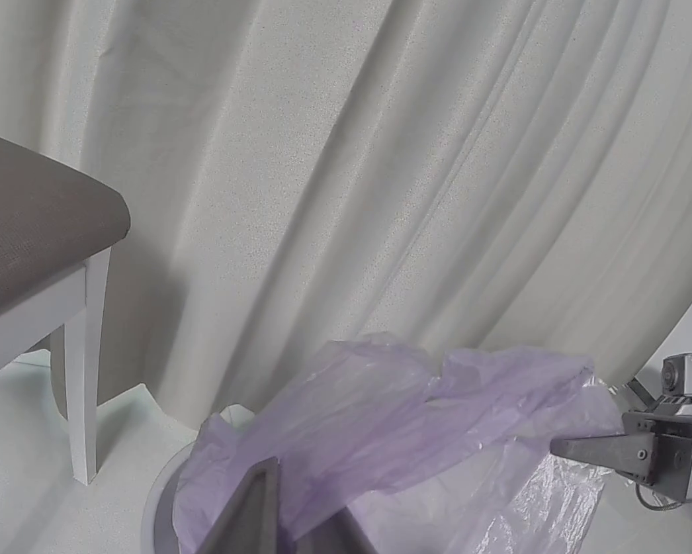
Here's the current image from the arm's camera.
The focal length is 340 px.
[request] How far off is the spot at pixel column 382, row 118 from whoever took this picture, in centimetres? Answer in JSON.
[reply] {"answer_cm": 40.2}
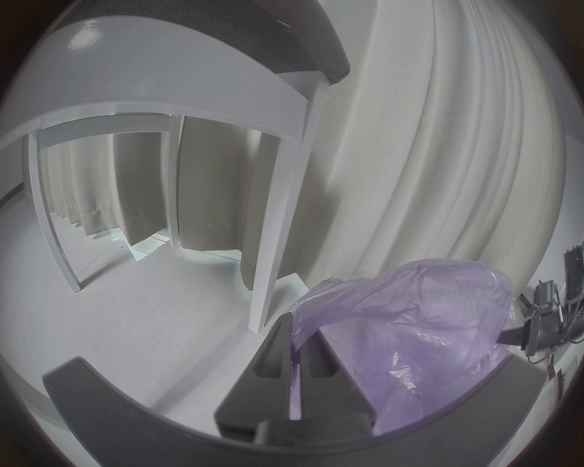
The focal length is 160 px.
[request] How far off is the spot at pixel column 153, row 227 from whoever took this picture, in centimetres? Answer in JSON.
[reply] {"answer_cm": 39.3}
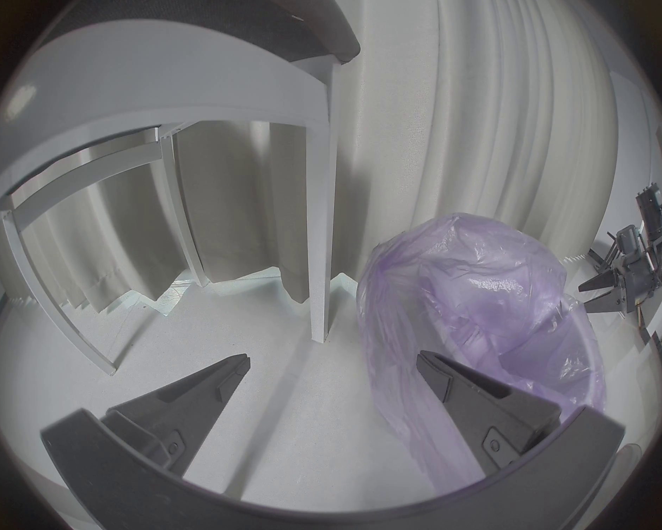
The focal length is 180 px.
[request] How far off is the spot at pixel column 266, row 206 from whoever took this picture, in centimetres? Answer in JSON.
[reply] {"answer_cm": 38.6}
